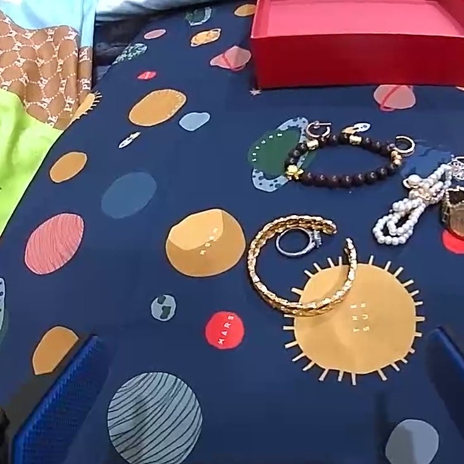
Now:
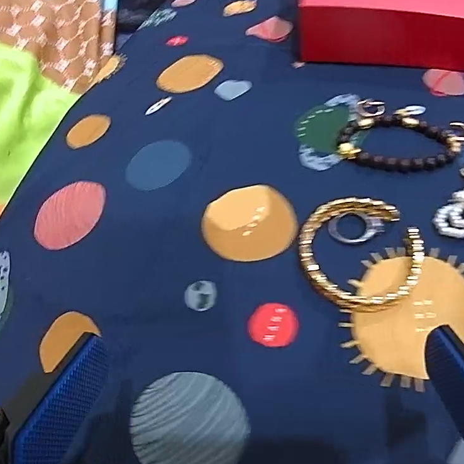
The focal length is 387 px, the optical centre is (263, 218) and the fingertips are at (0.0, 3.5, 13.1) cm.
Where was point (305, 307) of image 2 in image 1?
[252, 314]
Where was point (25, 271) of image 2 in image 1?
[18, 295]
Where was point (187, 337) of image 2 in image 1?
[152, 343]
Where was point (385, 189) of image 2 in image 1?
[325, 205]
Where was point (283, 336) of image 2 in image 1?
[233, 339]
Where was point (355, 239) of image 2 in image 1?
[298, 252]
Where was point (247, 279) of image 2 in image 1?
[203, 292]
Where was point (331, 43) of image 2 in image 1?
[284, 70]
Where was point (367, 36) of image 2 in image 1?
[319, 59]
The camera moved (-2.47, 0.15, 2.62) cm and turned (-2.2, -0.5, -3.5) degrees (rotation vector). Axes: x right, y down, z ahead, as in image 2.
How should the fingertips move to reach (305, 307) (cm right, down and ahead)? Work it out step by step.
Match in image 1: (252, 314)
Lens distortion: small
Without the rotation = (252, 314) rotated by (2.2, 0.5, 3.5) degrees = (250, 298)
Shift in x = 250 - 305 = -55 px
Pixels from centre = 250 - 263 = -13 px
Depth = (focal length * move right - pixels from centre * move ahead) / shift = (387 * (-2.47) - (-13) * 2.62) / (-55) = (-955.89 - (-34.06)) / (-55) = -921.83 / (-55) = 16.8 cm
Right of the camera = (x - centre x) * depth / focal length = (305 - 263) * 16.8 / 387 = 1.8 cm
Down from the camera = (y - centre y) * depth / focal length = (307 - 218) * 16.8 / 387 = 3.9 cm
From the fingertips = (right, down, depth) - fingertips = (1.8, 3.9, 16.8) - (0.0, 3.5, 13.1) = (1.8, 0.4, 3.7) cm
Between the fingers? no
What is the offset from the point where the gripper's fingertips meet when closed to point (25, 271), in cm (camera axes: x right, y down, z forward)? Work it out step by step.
Match in image 1: (18, 295)
Lens distortion: too large to triangulate
Depth by eye: about 18.4 cm
Right of the camera: about -13.2 cm
Down from the camera: about 3.0 cm
From the fingertips = (right, down, depth) - fingertips = (-13.2, 3.0, 18.4) - (0.0, 3.5, 13.1) = (-13.2, -0.5, 5.3) cm
Between the fingers? no
